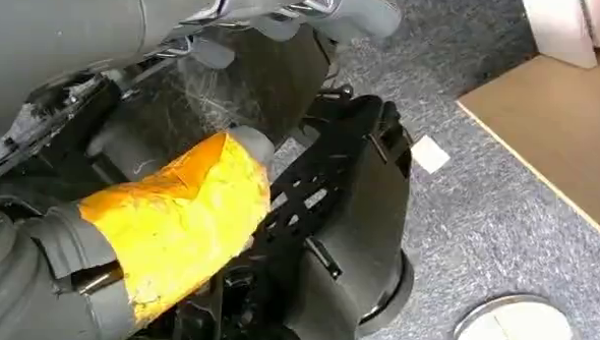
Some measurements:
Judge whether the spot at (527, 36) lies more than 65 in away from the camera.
Nope.
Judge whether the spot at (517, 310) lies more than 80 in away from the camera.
Nope.
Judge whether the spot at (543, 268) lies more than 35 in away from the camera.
Yep.
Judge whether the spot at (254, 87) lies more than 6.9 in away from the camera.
Yep.
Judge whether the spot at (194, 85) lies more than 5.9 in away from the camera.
Yep.
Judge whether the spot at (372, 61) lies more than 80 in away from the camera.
Nope.
